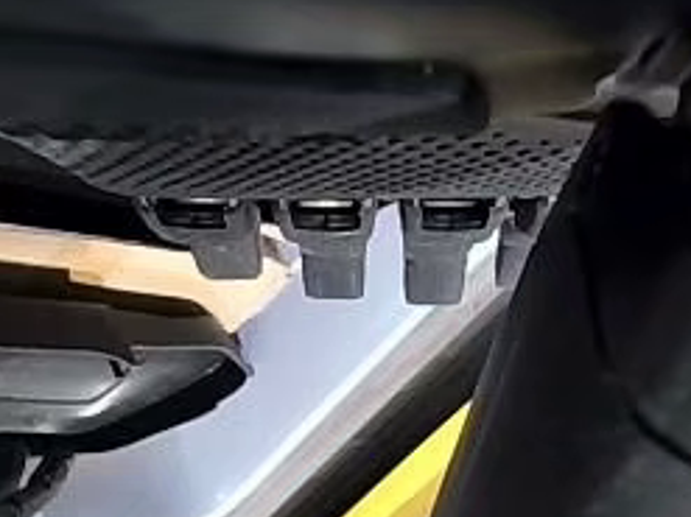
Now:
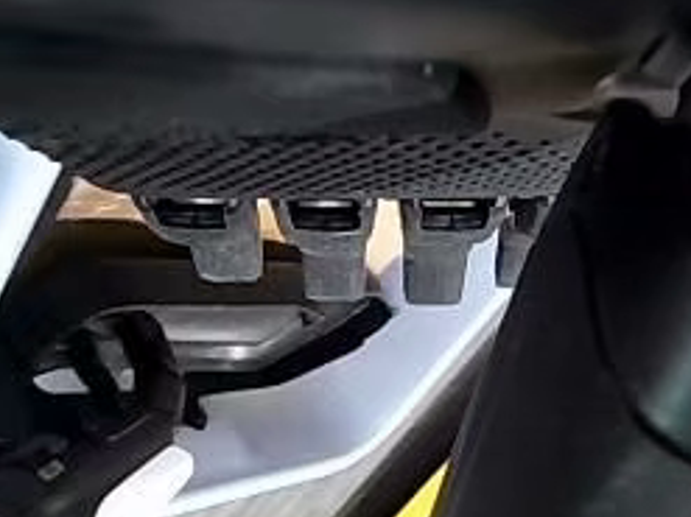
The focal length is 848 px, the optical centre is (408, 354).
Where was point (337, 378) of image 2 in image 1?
[179, 447]
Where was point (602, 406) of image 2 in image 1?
on the gripper
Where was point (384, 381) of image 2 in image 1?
[233, 449]
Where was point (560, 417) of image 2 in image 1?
on the gripper
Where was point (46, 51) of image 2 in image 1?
on the gripper
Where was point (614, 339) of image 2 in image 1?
on the gripper
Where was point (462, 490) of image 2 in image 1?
on the gripper
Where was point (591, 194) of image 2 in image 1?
on the gripper
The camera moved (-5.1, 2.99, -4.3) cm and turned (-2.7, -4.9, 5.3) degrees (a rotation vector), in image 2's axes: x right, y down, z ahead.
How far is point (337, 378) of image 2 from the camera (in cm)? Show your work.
Match in image 1: (179, 447)
Lens distortion: small
Corrected for the turn = (179, 447) rotated by (2.7, 4.9, -5.3) degrees = (263, 422)
Parallax in x = 263 − 337 = -74 px
Pixels from centre = 263 − 408 = -145 px
Depth = (focal length × move right − pixels from centre × move ahead) / parallax = (848 × (-5.1) − (-145) × (-4.3)) / (-74) = (-4324.8 − 623.5) / (-74) = -4948.3 / (-74) = 66.9 cm
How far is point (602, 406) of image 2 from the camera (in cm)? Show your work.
Match in image 1: it moves with the camera, so can't triangulate
Estimated depth ≈ 6.7 cm
